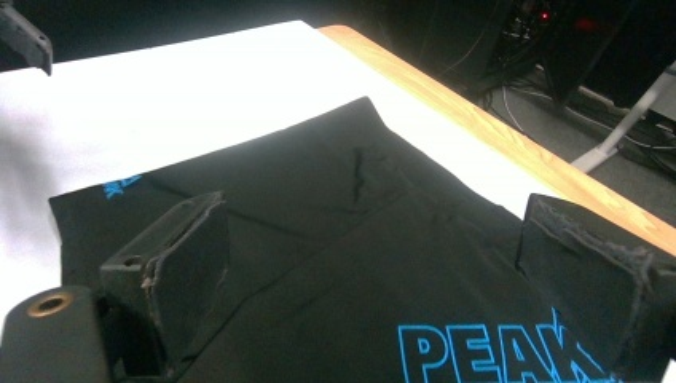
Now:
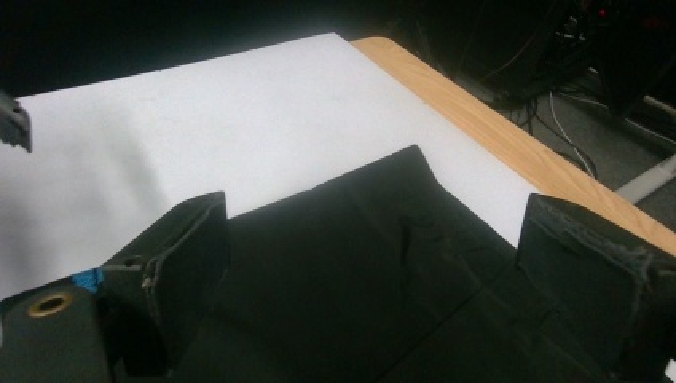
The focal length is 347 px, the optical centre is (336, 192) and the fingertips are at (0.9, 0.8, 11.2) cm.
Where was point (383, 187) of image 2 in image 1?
[341, 126]
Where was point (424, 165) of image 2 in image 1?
[374, 111]
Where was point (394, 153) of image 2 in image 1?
[349, 103]
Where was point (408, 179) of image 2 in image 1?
[361, 121]
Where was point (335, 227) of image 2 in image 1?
[304, 153]
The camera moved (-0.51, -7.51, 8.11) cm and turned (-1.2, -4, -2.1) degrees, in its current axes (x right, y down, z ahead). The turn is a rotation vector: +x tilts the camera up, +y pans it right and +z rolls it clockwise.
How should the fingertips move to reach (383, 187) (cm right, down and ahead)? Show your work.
Same point in image 1: (341, 126)
Lens distortion: small
Without the rotation = (341, 126) rotated by (1.2, 4, 2.1) degrees = (368, 119)
Shift in y = 119 − 187 = -68 px
Pixels from centre = 119 − 192 = -73 px
Depth = (focal length × move down − pixels from centre × move ahead) ÷ shift = (347 × (-7.51) − (-73) × 8.11) ÷ (-68) = (-2605.97 − (-592.03)) ÷ (-68) = -2013.94 ÷ (-68) = 29.6 cm
Right of the camera = (x − centre x) × depth ÷ focal length = (383 − 336) × 29.6 ÷ 347 = 4.0 cm
Down from the camera = (y − centre y) × depth ÷ focal length = (187 − 192) × 29.6 ÷ 347 = -0.4 cm
Offset = (right, down, depth) − fingertips = (4.0, -0.4, 29.6) − (0.9, 0.8, 11.2) = (3.1, -1.2, 18.4) cm
Between the fingers? no
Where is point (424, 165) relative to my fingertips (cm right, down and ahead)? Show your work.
Same point in image 1: (374, 111)
Lens distortion: small
Without the rotation = (374, 111) rotated by (1.2, 4, 2.1) degrees = (402, 104)
Shift in y = 104 − 165 = -61 px
Pixels from centre = 104 − 192 = -88 px
Depth = (focal length × move down − pixels from centre × move ahead) ÷ shift = (347 × (-7.51) − (-88) × 8.11) ÷ (-61) = (-2605.97 − (-713.68)) ÷ (-61) = -1892.29 ÷ (-61) = 31.0 cm
Right of the camera = (x − centre x) × depth ÷ focal length = (424 − 336) × 31.0 ÷ 347 = 7.9 cm
Down from the camera = (y − centre y) × depth ÷ focal length = (165 − 192) × 31.0 ÷ 347 = -2.4 cm
Offset = (right, down, depth) − fingertips = (7.9, -2.4, 31.0) − (0.9, 0.8, 11.2) = (7.0, -3.2, 19.8) cm
Between the fingers? no
